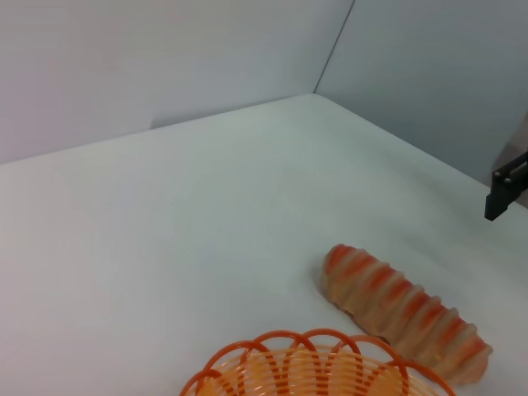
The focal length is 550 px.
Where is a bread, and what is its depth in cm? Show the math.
Position in the image: (406, 310)
Edges: (323, 262), (484, 370)
Size in pixels = √((484 − 323)² + (370 − 262)²) = 194 px
Real size ≈ 13.2 cm
Distance = focal length × real size / size in pixels = 550 × 13.2 / 194 = 37.4 cm
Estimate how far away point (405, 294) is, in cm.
39.0
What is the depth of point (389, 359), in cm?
39.0
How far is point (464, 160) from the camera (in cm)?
83.9
